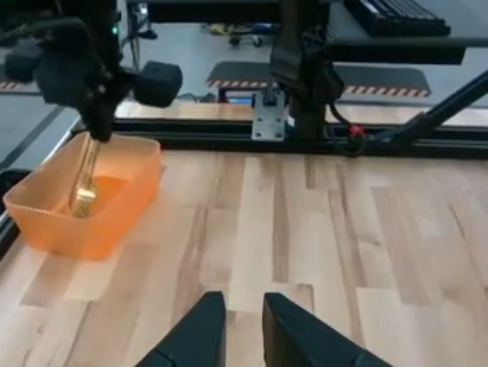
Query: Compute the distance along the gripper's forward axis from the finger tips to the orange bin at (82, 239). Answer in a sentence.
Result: Counting only the direction the gripper points, the orange bin at (82, 239) is ahead of the jaw tips by 37.3 cm.
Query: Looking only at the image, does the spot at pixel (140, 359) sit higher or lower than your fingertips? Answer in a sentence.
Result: In the image, the spot at pixel (140, 359) appears lower than the fingertips.
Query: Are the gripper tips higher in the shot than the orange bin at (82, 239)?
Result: No.
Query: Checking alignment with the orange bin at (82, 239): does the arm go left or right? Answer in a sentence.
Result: The orange bin at (82, 239) is positioned to the gripper's left.
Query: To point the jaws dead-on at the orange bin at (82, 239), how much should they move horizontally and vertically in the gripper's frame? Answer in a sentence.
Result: In the gripper's frame, pointing the fingers straight at the orange bin at (82, 239) calls for a shift of 14.6 cm left and 12.4 cm down.
